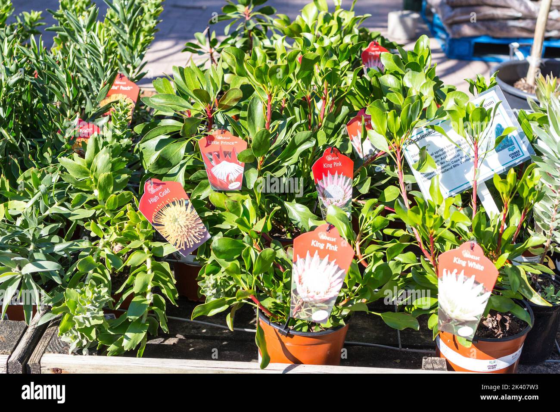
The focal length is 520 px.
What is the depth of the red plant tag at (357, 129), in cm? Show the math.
Opposite edges: (359, 111), (366, 159)
Real size ≈ 13.7 cm
Apparent size = √((366 - 359)² + (159 - 111)²) = 49 px
Depth = focal length · real size / apparent size = 520 · 13.7 / 49 = 145.4 cm
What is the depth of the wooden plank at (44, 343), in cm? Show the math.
Opposite edges: (52, 321), (31, 373)
Real size ≈ 13.4 cm
Apparent size = √((52 - 31)² + (373 - 321)²) = 56 px
Depth = focal length · real size / apparent size = 520 · 13.4 / 56 = 124.4 cm
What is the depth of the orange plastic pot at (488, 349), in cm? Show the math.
Opposite edges: (436, 353), (522, 347)
Real size ≈ 19.5 cm
Apparent size = √((522 - 436)² + (353 - 347)²) = 86 px
Depth = focal length · real size / apparent size = 520 · 19.5 / 86 = 117.9 cm
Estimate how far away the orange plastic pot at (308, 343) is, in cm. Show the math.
Opposite edges: (258, 320), (346, 334)
Real size ≈ 20.7 cm
Apparent size = √((346 - 258)² + (334 - 320)²) = 89 px
Depth = focal length · real size / apparent size = 520 · 20.7 / 89 = 120.9 cm
